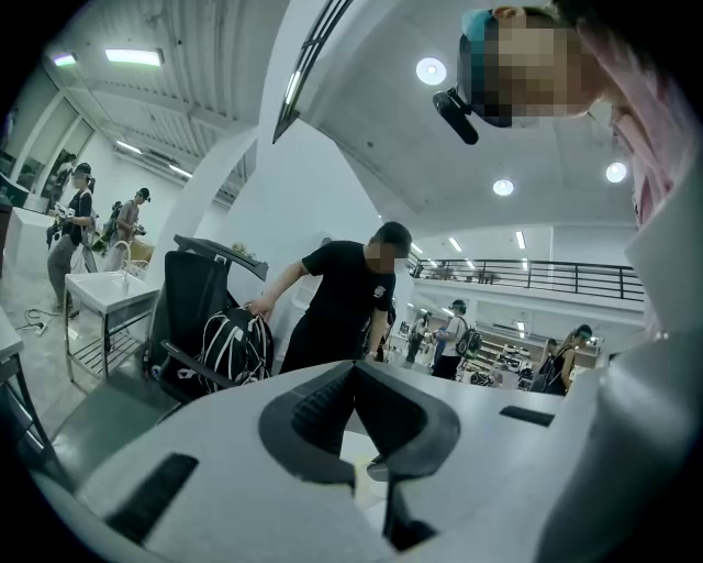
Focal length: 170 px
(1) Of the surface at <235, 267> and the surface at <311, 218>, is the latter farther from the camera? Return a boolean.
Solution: True
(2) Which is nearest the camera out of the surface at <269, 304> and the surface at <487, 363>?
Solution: The surface at <269, 304>.
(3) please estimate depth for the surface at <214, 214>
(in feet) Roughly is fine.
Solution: 11 ft.
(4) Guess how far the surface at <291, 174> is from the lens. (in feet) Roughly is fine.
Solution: 7 ft.
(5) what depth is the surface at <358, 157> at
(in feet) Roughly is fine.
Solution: 17 ft.
